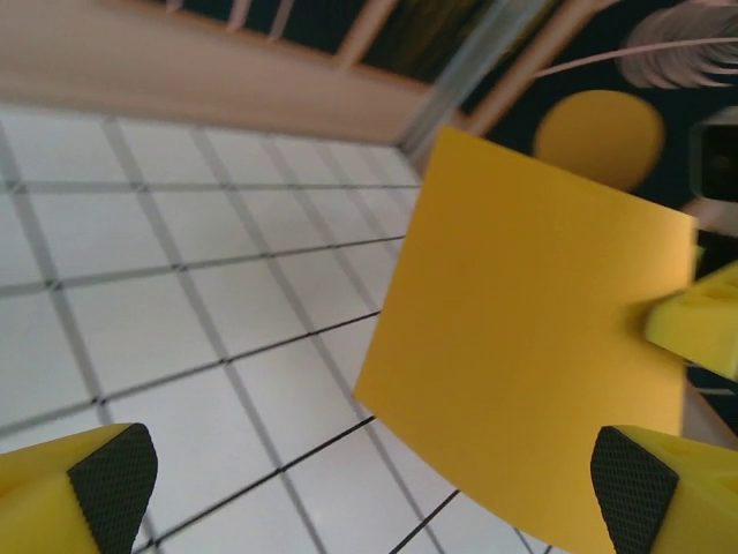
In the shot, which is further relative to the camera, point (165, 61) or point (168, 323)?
point (165, 61)

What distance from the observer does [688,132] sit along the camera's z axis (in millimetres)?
637

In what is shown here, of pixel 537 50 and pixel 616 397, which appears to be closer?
pixel 616 397

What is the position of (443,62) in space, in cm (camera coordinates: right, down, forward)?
(13.3, -37.6, 78.7)

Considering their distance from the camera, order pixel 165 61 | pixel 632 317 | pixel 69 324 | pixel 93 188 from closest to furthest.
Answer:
pixel 632 317 → pixel 69 324 → pixel 93 188 → pixel 165 61

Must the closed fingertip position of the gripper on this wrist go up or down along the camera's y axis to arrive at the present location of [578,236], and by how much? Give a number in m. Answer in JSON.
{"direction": "up", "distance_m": 0.054}

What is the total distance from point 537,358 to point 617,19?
26.82 inches

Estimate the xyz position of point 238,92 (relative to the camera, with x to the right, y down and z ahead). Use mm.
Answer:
(-169, -245, 596)

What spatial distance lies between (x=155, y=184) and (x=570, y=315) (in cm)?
41.1

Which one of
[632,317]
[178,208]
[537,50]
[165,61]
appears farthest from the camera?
[537,50]

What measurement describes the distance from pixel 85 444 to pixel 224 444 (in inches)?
11.25

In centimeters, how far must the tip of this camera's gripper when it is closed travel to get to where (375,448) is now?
34.6

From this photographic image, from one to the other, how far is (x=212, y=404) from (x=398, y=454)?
0.591ft

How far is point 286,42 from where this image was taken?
57.4 centimetres

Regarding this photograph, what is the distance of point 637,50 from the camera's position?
66.4cm

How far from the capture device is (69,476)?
6.9 centimetres

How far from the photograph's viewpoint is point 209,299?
16.31 inches

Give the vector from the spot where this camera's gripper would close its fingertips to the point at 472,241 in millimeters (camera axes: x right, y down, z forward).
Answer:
(53, -54, 141)

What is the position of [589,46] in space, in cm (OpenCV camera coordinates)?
(34.6, -36.2, 70.1)

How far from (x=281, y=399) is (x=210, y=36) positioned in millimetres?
409

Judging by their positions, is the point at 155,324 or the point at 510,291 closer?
the point at 510,291

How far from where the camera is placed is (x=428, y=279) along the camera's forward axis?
25.0cm

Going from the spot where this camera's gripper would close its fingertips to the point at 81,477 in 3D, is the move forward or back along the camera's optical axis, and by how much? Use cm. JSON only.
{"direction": "back", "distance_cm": 2.2}

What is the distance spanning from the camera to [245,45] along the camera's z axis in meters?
0.545

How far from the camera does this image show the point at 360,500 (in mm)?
379

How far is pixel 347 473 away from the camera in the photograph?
38.7cm

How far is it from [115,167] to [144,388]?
0.766ft
